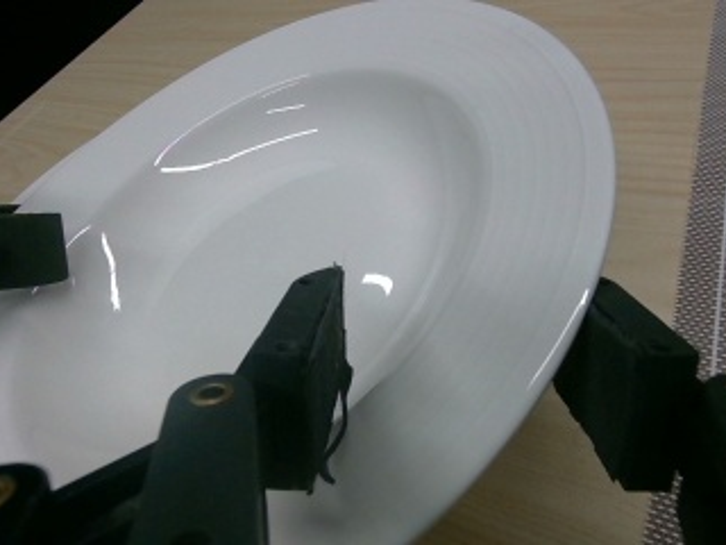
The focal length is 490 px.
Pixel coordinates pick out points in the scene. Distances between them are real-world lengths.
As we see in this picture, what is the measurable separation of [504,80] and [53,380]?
6.11 inches

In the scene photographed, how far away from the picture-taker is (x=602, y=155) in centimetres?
8.7

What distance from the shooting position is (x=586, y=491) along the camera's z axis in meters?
0.14

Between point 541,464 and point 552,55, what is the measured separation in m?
0.12

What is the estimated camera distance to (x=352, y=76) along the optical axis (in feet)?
0.58

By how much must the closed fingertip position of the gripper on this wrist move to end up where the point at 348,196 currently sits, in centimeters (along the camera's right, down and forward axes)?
(-2.3, -3.3, 6.1)

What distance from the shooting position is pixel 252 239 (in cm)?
18.3

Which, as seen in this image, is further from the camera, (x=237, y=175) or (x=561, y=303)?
(x=237, y=175)

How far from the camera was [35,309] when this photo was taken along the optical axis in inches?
6.78

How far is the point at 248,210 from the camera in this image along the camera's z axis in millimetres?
192

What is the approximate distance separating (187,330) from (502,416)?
0.13m

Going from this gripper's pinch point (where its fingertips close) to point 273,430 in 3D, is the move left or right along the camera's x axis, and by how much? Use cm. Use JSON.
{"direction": "left", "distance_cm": 3.1}

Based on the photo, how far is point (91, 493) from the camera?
0.211 ft

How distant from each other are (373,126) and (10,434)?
139mm

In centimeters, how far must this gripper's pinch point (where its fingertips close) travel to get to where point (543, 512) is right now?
7.7

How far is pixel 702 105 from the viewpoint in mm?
207

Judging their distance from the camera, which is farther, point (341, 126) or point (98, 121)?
point (98, 121)

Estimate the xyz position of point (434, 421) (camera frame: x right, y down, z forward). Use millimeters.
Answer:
(12, 24, 80)

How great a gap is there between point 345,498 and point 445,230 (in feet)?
0.24

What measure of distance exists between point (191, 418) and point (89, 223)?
15.4 cm

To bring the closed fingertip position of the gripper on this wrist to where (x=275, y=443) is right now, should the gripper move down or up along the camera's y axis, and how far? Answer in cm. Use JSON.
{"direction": "down", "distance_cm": 1.9}

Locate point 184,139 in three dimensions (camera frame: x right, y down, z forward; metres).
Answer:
(-0.071, -0.053, 0.203)

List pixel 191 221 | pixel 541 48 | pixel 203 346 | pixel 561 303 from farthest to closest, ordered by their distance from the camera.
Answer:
pixel 191 221 → pixel 203 346 → pixel 541 48 → pixel 561 303

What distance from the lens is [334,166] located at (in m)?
0.18

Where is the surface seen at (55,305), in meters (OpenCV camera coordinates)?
(-0.103, 0.011, 0.175)

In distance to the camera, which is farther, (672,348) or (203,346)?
(203,346)

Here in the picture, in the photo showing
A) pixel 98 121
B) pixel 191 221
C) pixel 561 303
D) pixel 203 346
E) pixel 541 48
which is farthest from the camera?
pixel 98 121
